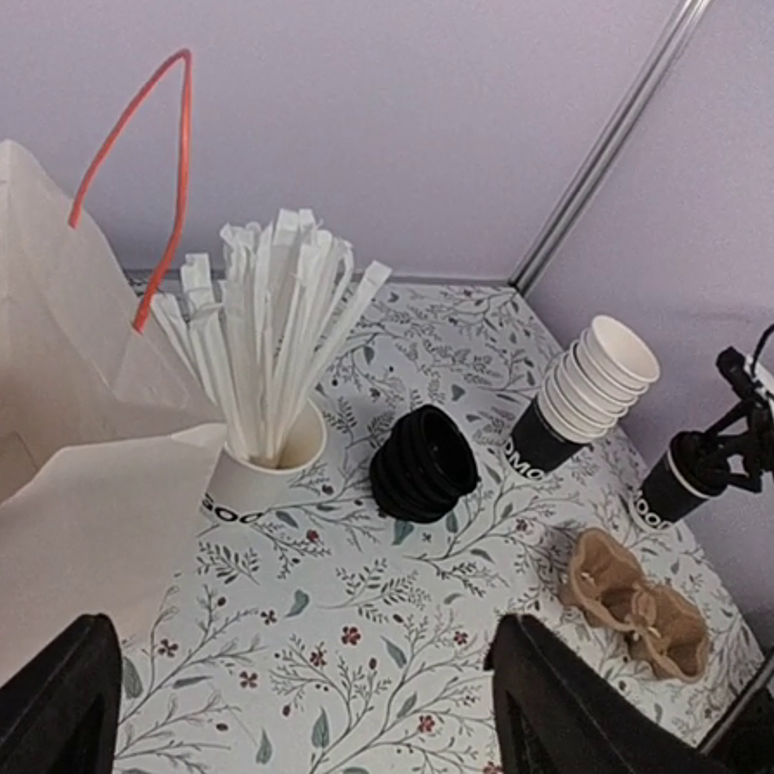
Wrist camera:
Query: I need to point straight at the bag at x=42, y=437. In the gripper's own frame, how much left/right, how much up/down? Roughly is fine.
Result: Left 19 centimetres / down 14 centimetres.
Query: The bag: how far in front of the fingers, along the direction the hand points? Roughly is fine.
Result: 26 centimetres.
